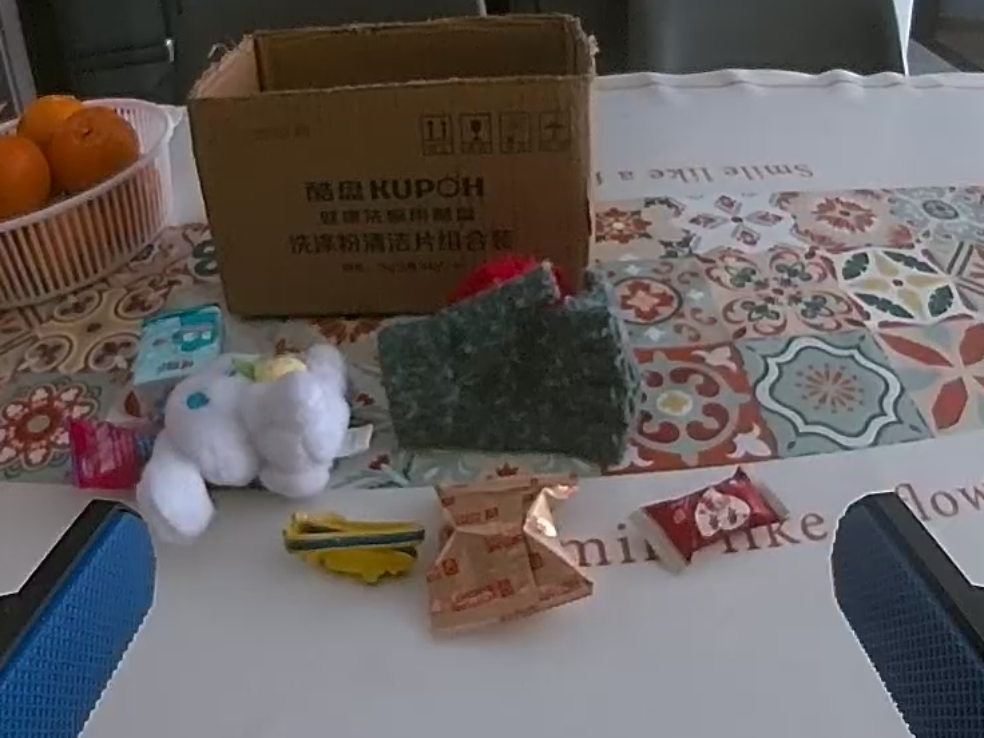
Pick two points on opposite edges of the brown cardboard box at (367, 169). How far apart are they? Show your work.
Physical size ~ 22.8 cm
Edges: (199, 181), (590, 155)
Apparent size = sqrt((590 - 199)**2 + (181 - 155)**2) = 392 px
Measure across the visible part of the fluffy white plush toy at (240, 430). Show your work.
Physical size ~ 6.2 cm
Edges: (216, 361), (260, 483)
Apparent size = sqrt((260 - 216)**2 + (483 - 361)**2) = 130 px
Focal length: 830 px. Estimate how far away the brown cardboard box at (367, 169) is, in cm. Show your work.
Depth = focal length * physical size / apparent size = 830 * 22.8 / 392 = 48.3 cm
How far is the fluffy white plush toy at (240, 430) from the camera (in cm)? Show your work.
Depth = focal length * physical size / apparent size = 830 * 6.2 / 130 = 39.6 cm
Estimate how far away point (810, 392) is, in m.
0.433
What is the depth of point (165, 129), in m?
0.651
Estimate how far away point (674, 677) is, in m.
0.293
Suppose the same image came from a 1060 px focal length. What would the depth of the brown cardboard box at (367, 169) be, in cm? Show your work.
Depth = focal length * physical size / apparent size = 1060 * 22.8 / 392 = 61.7 cm
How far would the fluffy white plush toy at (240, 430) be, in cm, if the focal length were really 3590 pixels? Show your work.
Depth = focal length * physical size / apparent size = 3590 * 6.2 / 130 = 171.2 cm
